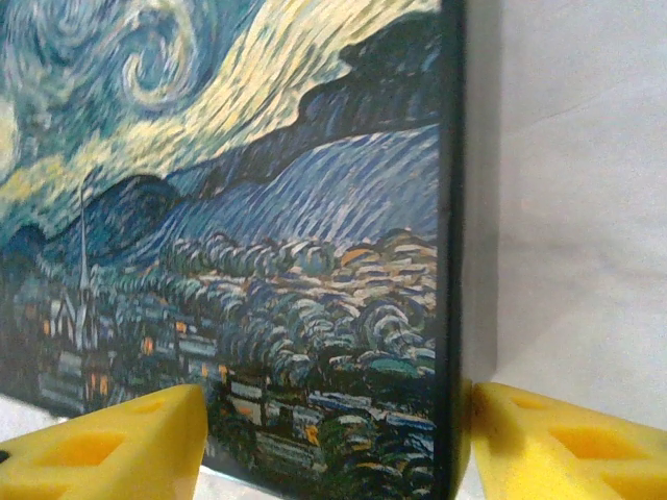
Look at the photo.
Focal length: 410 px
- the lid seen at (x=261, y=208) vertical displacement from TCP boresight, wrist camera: Up by 4.2 cm.
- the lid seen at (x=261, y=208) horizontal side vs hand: Left.
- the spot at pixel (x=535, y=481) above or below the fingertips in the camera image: Below.
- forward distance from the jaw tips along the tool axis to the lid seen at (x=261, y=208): 1.5 cm.
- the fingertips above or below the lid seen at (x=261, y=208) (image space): Below.
